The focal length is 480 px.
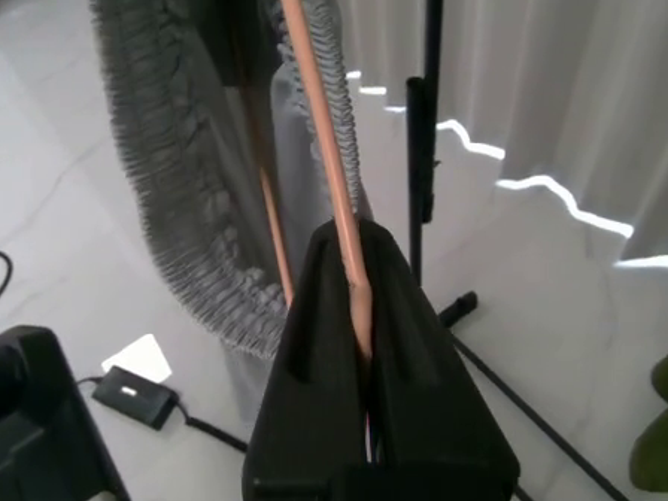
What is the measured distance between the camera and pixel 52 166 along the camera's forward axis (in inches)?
73.23

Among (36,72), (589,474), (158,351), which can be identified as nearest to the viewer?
(589,474)

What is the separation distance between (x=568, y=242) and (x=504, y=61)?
1.796 feet

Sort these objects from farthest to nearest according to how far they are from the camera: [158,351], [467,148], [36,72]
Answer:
[36,72]
[467,148]
[158,351]

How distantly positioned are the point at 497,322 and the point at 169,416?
0.875 m

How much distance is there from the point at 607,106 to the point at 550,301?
0.512 meters

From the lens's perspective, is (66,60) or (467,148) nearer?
(467,148)

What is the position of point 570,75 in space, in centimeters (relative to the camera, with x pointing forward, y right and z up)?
(126.3, 61.0, 45.4)

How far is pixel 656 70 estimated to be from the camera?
1.070m

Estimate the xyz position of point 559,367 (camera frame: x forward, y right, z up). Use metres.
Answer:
(1.190, 0.545, -0.283)

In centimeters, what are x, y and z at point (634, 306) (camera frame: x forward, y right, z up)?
(127.0, 77.1, -14.4)

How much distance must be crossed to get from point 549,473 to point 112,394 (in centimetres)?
105.0

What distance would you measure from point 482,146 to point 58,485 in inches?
61.71

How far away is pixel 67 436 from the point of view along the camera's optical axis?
41.8 centimetres

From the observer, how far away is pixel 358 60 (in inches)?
73.99

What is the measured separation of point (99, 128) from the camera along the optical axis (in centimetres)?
199.9

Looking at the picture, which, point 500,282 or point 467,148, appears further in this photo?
point 467,148

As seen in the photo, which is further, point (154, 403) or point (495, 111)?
point (495, 111)

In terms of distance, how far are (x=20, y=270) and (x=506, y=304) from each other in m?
1.514

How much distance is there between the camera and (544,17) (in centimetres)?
117.8

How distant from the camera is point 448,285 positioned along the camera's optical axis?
1.368m

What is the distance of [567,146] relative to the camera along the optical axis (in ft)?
4.601

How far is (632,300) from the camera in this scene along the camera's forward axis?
127.9cm
